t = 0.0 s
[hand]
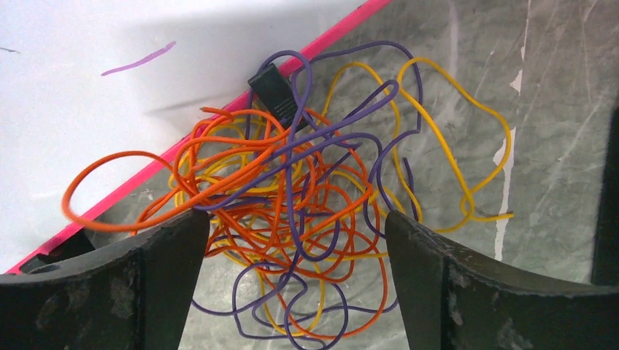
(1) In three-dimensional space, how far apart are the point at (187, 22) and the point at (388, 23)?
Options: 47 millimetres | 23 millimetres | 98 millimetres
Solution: 98 millimetres
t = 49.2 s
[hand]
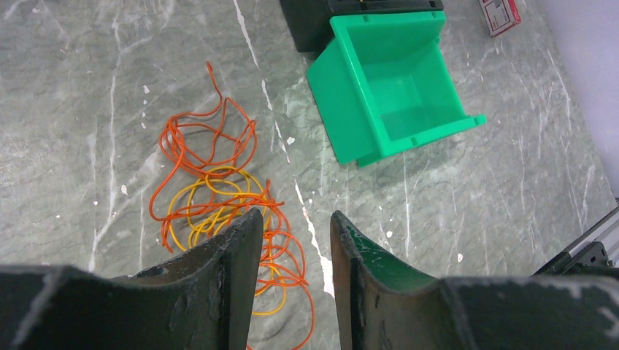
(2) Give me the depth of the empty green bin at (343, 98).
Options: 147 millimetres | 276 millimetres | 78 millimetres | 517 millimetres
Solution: 276 millimetres
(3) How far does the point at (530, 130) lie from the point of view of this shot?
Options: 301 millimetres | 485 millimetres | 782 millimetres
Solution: 485 millimetres
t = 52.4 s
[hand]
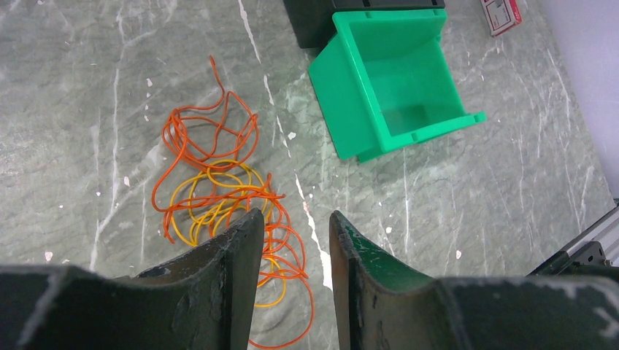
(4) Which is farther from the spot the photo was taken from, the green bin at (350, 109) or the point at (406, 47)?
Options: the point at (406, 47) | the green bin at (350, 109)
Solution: the point at (406, 47)
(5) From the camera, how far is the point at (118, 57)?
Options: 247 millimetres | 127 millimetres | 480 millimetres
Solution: 247 millimetres
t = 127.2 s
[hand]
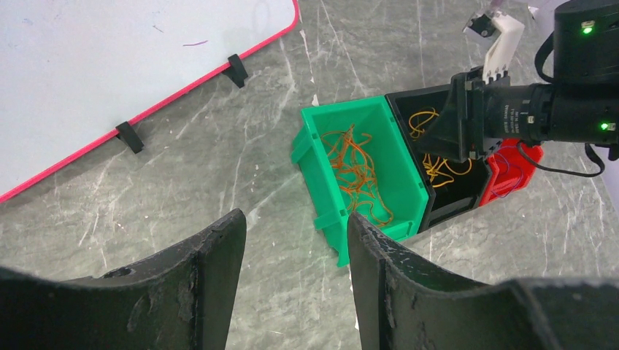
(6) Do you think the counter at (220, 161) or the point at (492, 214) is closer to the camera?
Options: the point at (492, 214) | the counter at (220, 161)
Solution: the counter at (220, 161)
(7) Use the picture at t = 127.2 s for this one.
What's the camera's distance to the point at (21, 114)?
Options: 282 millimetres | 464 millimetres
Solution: 282 millimetres
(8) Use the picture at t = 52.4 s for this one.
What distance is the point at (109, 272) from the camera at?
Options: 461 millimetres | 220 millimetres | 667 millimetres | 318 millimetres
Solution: 220 millimetres
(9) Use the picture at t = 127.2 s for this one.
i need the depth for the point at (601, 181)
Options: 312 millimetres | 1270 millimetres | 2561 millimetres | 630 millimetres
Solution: 630 millimetres
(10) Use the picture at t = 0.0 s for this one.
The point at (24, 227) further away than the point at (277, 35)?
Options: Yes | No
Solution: Yes
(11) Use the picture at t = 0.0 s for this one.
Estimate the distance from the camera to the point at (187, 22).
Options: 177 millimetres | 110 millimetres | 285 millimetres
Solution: 110 millimetres
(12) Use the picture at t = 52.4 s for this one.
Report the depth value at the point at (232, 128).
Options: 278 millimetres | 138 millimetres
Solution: 278 millimetres
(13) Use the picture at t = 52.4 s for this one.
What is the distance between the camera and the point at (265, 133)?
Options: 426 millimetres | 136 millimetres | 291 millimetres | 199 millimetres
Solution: 291 millimetres
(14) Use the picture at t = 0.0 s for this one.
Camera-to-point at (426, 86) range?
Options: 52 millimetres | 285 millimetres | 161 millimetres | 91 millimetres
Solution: 161 millimetres
